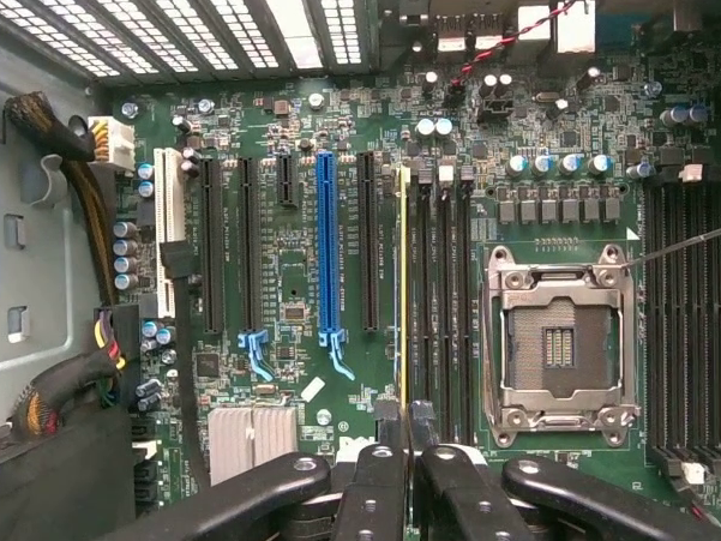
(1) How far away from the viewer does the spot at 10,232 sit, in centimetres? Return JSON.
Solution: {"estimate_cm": 19.5}
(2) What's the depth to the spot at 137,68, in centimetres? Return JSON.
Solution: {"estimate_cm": 23.2}
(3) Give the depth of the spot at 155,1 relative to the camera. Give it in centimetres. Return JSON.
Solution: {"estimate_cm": 17.4}
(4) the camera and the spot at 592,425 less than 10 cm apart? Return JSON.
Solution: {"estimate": false}
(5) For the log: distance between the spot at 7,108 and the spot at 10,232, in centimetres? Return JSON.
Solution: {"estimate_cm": 4.9}
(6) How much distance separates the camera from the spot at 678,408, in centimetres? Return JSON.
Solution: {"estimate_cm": 23.5}
